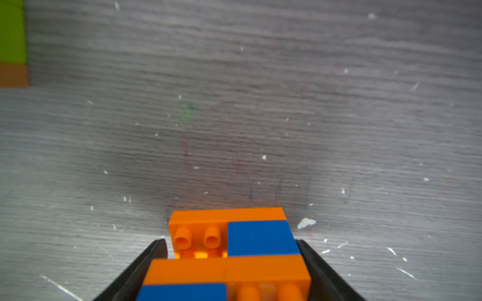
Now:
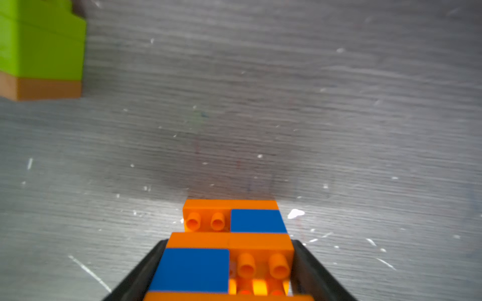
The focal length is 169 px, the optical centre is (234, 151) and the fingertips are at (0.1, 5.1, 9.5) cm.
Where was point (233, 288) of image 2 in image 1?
out of view
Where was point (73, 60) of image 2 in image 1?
[11, 34]
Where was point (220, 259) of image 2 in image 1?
[215, 298]
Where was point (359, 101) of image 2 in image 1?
[392, 85]
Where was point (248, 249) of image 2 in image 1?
[250, 281]
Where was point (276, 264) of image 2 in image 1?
[288, 300]
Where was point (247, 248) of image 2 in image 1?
[249, 280]
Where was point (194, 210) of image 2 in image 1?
[184, 225]
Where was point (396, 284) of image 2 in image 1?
[416, 294]
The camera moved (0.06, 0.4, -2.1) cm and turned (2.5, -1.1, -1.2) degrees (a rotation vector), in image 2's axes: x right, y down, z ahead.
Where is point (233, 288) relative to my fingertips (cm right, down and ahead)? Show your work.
Match in image 1: out of view, so can't triangulate
Depth by eye ≈ 8.2 cm
Right of the camera ≈ -0.1 cm
Down from the camera ≈ 6.2 cm
From the fingertips = (right, down, depth) - fingertips = (-0.1, 6.2, 8.2) - (0.1, 5.1, 9.5) = (-0.2, 1.1, -1.3) cm
Between the fingers? yes
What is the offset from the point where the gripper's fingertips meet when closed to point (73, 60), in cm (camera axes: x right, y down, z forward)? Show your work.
Match in image 1: (11, 34)
Lens distortion: small
Without the rotation = (11, 34) rotated by (-2.5, 1.1, 1.2) degrees = (28, 43)
Disparity in x = 28 - 73 = -45 px
Pixels from centre = 28 - 234 = -206 px
Depth = (focal length × move right - pixels from centre × move ahead) / disparity = (169 × 0.06 - (-206) × (-2.1)) / (-45) = (10.14 - 432.6) / (-45) = -422.46 / (-45) = 9.4 cm
Right of the camera ≈ -9.0 cm
Down from the camera ≈ -4.7 cm
From the fingertips = (right, down, depth) - fingertips = (-9.0, -4.7, 9.4) - (0.1, 5.1, 9.5) = (-9.1, -9.8, -0.1) cm
Between the fingers? no
